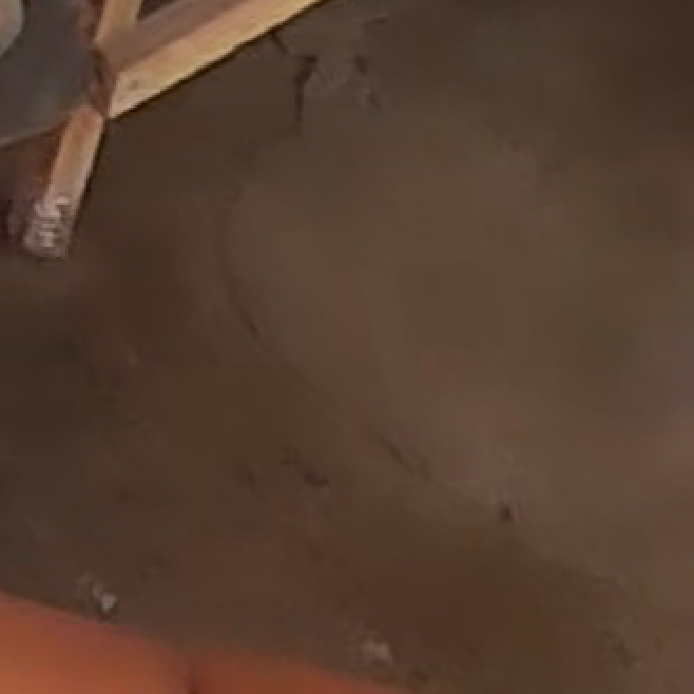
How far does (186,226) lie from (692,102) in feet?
1.737

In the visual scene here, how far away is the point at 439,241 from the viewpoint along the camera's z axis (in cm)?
156.8

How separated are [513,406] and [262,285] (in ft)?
0.855

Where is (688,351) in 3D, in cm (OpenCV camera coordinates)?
(30.5, 0.2, 154.5)

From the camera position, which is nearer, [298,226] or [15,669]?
[15,669]

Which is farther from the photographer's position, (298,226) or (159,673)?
(298,226)

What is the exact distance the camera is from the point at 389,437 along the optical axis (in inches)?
60.17

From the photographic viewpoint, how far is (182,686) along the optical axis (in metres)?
0.395

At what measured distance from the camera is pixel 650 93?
173.8 centimetres

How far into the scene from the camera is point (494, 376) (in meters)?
1.529

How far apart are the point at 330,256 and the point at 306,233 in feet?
0.103

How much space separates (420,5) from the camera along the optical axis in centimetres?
179.2

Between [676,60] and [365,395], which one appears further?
[676,60]

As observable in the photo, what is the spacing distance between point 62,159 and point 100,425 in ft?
0.904

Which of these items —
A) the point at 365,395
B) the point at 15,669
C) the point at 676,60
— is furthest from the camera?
the point at 676,60

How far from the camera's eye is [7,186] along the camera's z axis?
4.956 ft

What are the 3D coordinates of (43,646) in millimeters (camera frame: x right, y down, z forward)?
(-68, 67, 378)

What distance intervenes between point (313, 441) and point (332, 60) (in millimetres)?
434

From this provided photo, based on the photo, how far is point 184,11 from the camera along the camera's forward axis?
1.471 m

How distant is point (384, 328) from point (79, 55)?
0.402m

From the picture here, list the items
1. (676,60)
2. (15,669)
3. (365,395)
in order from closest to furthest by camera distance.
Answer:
1. (15,669)
2. (365,395)
3. (676,60)

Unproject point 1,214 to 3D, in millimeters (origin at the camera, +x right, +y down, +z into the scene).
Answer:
(-323, -123, 1541)

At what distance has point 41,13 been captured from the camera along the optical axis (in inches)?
51.11
